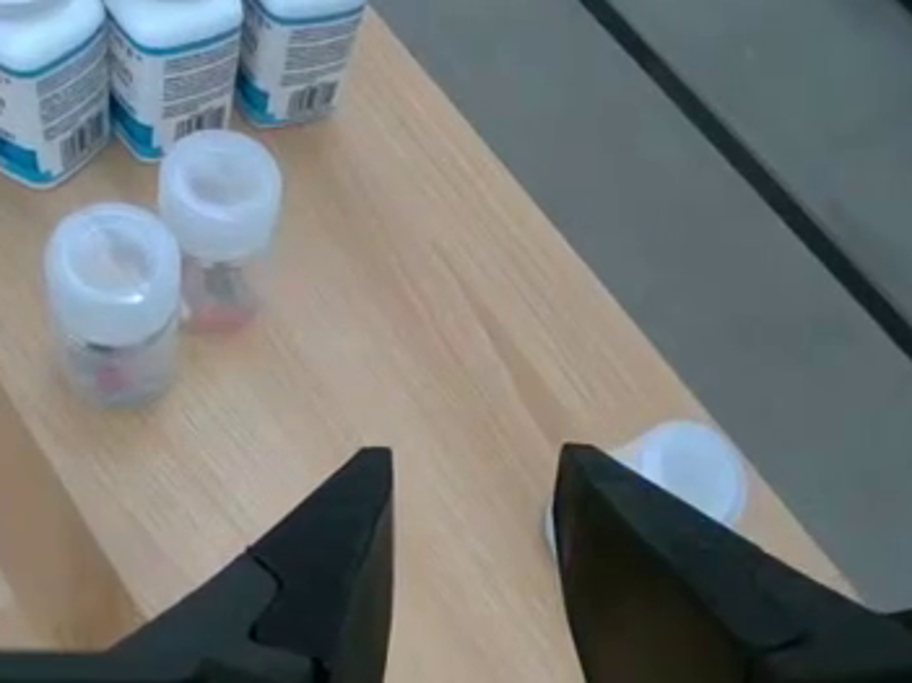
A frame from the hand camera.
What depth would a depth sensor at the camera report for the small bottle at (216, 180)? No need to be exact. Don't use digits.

Two hundred twenty-six millimetres.

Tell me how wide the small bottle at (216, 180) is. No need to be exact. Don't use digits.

Twenty-six millimetres.

